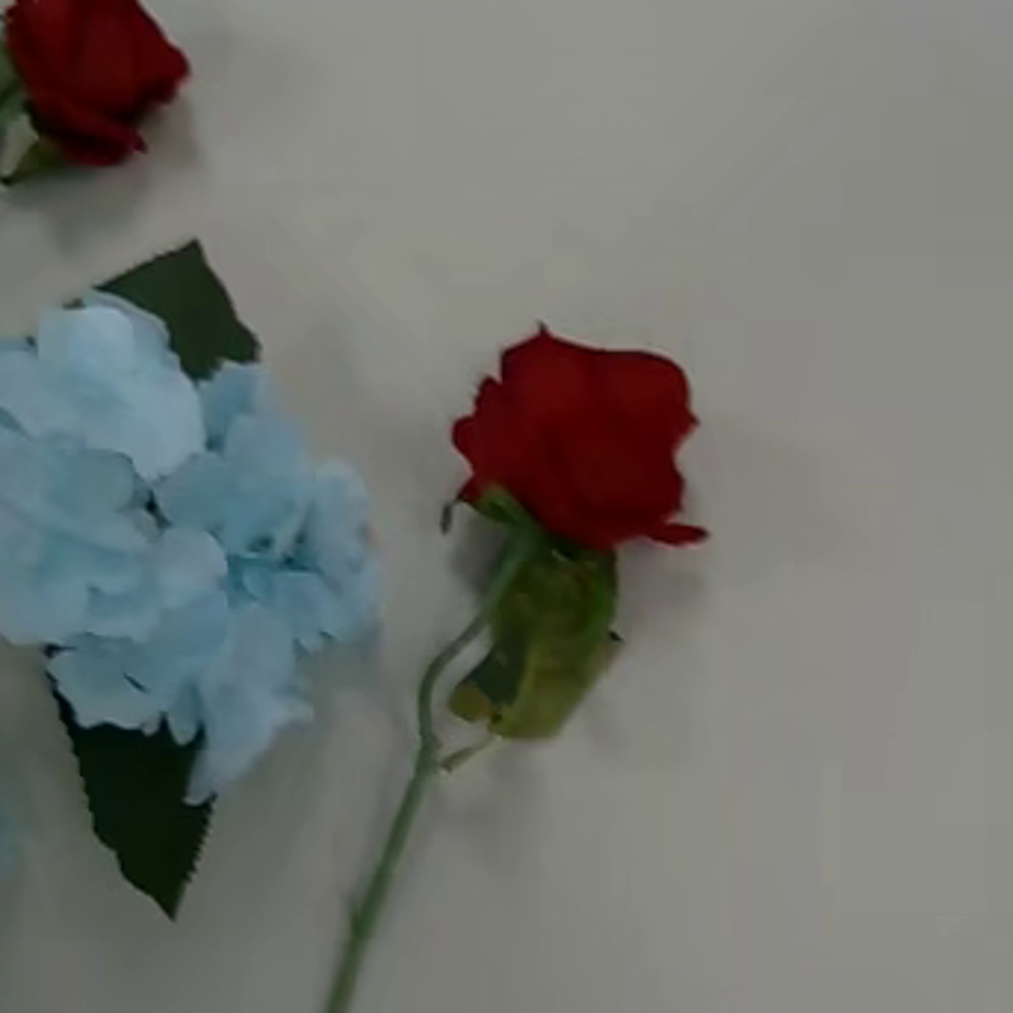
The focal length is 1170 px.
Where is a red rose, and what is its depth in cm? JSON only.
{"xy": [87, 60], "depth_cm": 47.2}
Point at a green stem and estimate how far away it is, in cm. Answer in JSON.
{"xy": [367, 911], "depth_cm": 37.7}
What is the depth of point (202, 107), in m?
0.522
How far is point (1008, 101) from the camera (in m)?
0.421
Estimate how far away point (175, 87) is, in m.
0.497
